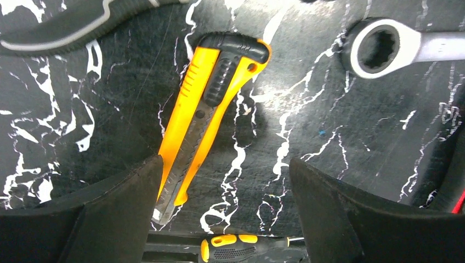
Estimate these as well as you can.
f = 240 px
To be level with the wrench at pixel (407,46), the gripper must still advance 5cm.
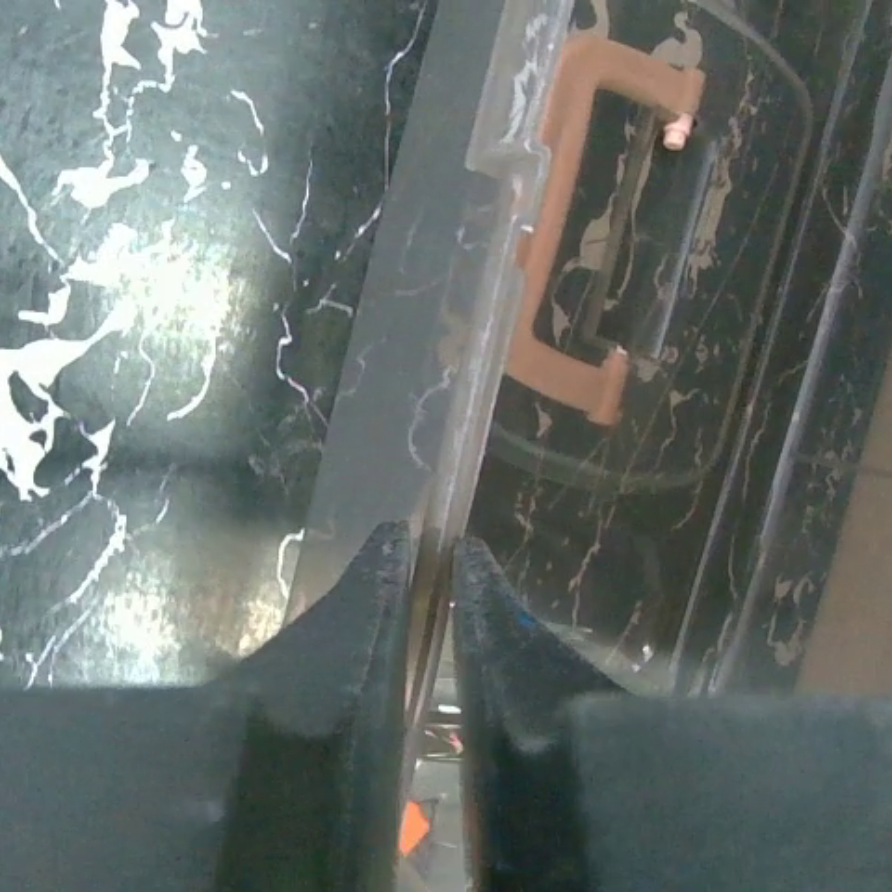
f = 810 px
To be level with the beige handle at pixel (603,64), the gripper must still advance 19cm.
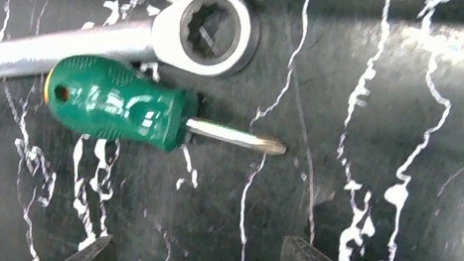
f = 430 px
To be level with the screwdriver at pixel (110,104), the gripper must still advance 5cm.
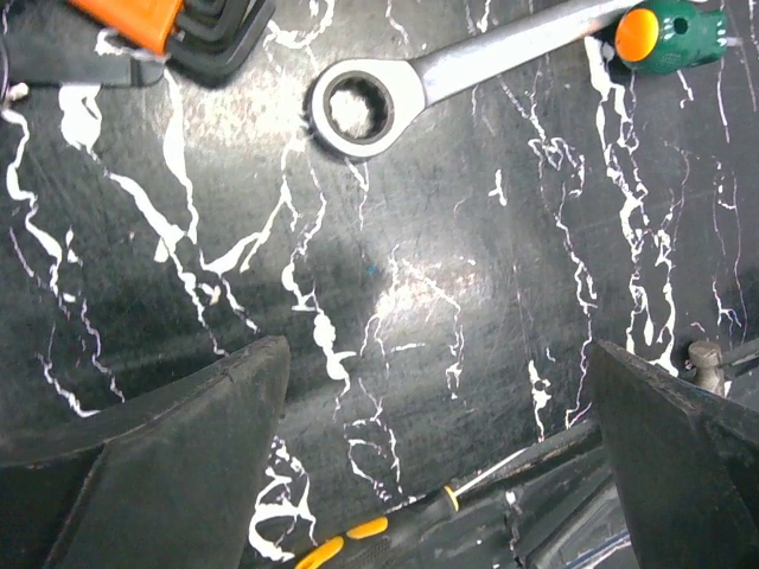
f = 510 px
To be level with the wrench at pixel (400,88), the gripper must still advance 10cm.
